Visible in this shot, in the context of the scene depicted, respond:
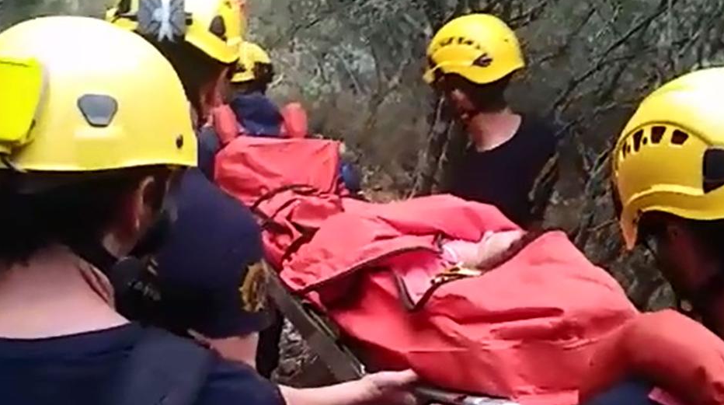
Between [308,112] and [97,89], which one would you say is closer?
[97,89]

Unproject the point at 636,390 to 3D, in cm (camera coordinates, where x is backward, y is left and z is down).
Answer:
(-208, -40, 28)

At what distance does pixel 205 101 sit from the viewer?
316cm

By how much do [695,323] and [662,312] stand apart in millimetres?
85

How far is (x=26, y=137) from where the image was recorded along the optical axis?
2.03m

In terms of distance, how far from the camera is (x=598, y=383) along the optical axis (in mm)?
2246

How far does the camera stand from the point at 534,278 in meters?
3.42

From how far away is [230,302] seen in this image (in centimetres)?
248

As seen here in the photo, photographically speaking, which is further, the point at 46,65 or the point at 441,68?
the point at 441,68

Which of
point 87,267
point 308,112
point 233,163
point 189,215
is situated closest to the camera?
point 87,267

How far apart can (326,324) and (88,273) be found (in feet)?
6.37

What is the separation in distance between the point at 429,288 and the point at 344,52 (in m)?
7.69

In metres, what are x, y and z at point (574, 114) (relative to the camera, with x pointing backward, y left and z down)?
(-7.75, -1.16, -0.48)

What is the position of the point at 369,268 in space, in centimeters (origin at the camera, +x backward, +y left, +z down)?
(-378, -2, 18)

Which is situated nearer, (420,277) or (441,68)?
(420,277)

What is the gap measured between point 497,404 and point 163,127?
4.02ft

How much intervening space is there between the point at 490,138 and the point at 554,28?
115 inches

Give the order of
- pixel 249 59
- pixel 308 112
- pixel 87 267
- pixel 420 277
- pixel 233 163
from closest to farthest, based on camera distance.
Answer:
pixel 87 267, pixel 420 277, pixel 233 163, pixel 249 59, pixel 308 112

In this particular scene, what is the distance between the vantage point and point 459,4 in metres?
8.37

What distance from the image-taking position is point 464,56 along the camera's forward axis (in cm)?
583

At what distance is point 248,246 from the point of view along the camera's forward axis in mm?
2485

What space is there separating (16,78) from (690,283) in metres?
1.07

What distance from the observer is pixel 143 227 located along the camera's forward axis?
2.10 m
